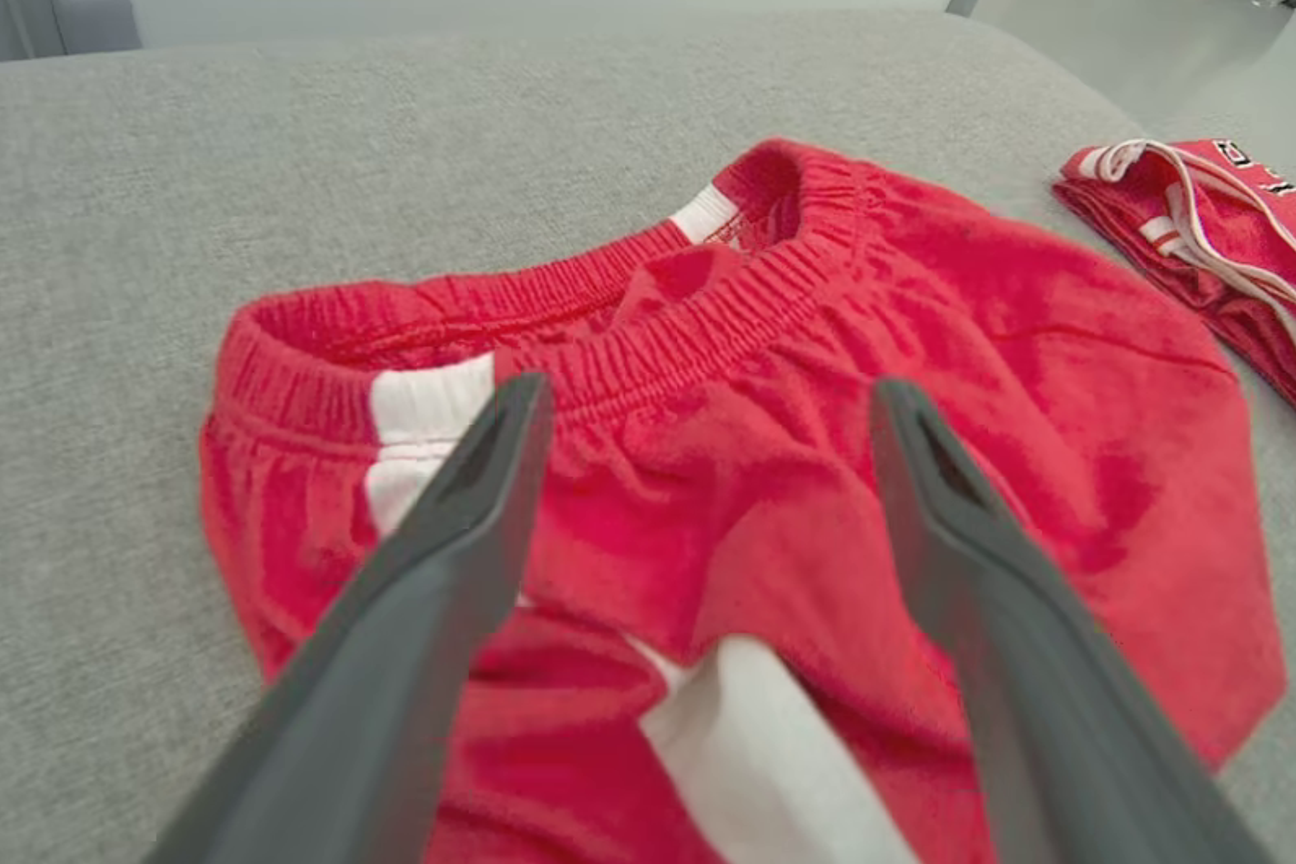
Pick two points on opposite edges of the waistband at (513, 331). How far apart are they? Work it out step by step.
Actual size ≈ 14.7 cm
Opposite edges: (240, 416), (865, 223)
Size in pixels = √((865 - 240)² + (416 - 223)²) = 654 px
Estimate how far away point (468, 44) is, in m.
0.318
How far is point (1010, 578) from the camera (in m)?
0.072
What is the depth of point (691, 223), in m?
0.246
